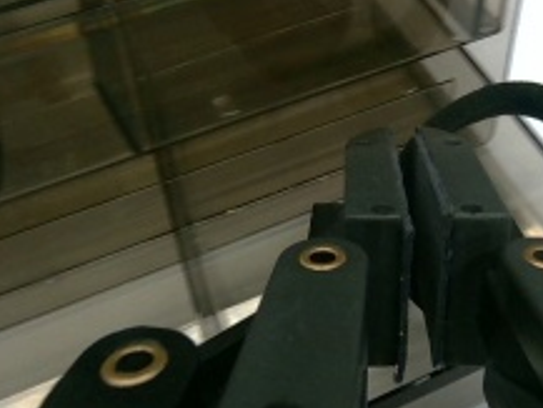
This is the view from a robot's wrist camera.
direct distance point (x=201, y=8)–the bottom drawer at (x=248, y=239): 62 mm
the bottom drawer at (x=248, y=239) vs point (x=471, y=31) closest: Point (x=471, y=31)
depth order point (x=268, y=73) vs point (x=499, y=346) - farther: Point (x=268, y=73)
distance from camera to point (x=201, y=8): 90 mm
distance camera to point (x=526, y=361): 59 mm
